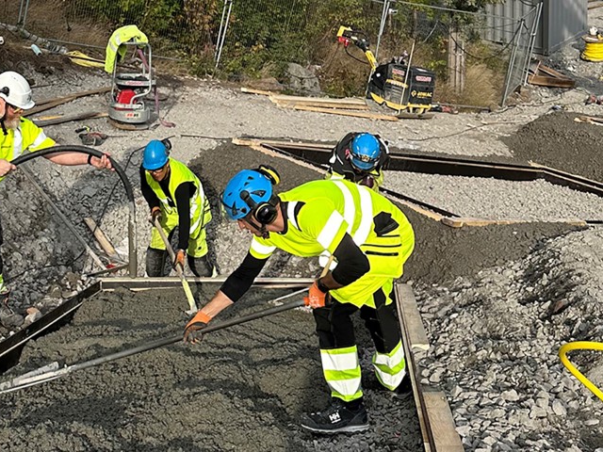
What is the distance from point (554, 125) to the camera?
1128 centimetres

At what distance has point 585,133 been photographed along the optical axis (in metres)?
11.0

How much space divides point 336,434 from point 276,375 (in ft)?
2.13

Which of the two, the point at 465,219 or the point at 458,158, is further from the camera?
the point at 458,158

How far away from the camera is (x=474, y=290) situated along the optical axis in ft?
20.8

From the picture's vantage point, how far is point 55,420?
14.3 ft

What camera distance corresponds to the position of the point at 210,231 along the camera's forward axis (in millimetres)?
7597

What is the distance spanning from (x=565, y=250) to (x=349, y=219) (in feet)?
10.0

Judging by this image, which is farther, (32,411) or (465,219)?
(465,219)

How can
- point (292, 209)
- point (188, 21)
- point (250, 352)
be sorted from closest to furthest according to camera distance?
point (292, 209) < point (250, 352) < point (188, 21)

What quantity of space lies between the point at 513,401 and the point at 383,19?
994cm

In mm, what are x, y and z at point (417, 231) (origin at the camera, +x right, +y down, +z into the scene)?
(1077, 48, 7211)

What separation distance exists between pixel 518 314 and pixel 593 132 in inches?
245

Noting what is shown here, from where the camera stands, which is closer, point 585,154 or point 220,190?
point 220,190

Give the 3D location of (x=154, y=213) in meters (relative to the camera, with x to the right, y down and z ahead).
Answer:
(-1.19, -0.10, 6.13)

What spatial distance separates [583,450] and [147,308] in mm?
3193

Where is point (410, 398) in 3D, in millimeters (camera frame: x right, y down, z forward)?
(681, 1085, 4872)

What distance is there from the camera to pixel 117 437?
4233 mm

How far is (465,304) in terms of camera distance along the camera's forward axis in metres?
6.21

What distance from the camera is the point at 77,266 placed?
716 centimetres

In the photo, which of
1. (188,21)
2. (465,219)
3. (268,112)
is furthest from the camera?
(188,21)

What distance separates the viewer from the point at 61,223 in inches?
294

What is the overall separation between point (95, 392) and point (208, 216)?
7.14 ft
